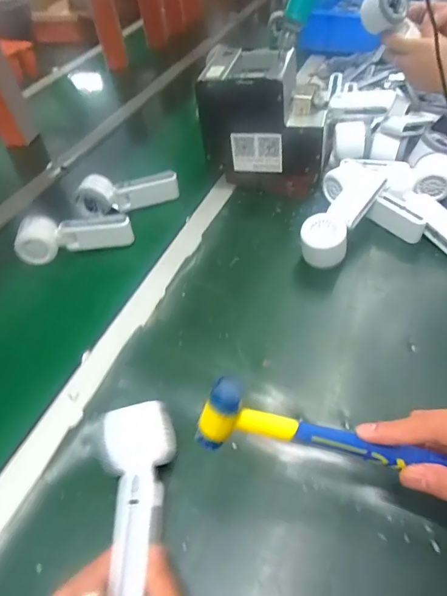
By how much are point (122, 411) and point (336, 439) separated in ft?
0.66

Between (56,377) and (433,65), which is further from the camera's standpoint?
(56,377)

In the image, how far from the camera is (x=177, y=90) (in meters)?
1.19

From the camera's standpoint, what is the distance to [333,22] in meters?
1.04

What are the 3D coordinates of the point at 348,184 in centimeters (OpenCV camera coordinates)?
(18.0, -16.4, 61.5)

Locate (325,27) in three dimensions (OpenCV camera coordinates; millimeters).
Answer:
(251, -666, 1049)

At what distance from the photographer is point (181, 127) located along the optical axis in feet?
4.24

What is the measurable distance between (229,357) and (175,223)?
0.30 m

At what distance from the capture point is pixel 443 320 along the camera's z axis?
1.690 feet

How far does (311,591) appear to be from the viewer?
1.106 feet

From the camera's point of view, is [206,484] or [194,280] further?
[194,280]

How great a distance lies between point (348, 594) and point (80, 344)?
51.96 inches

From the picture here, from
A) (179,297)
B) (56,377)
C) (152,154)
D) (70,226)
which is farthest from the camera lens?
(56,377)

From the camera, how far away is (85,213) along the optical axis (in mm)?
684

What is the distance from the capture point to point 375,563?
34.5 centimetres

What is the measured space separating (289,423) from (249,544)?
13.1 cm

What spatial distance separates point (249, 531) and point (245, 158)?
499mm

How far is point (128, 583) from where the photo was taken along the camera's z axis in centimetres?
30.9

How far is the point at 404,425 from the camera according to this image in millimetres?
301

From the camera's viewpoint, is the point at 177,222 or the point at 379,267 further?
the point at 177,222

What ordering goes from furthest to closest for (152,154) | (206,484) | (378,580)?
(152,154)
(206,484)
(378,580)

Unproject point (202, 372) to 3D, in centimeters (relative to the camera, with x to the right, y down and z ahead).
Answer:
(-2.3, 8.3, 47.4)

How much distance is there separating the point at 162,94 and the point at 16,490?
1.09 metres
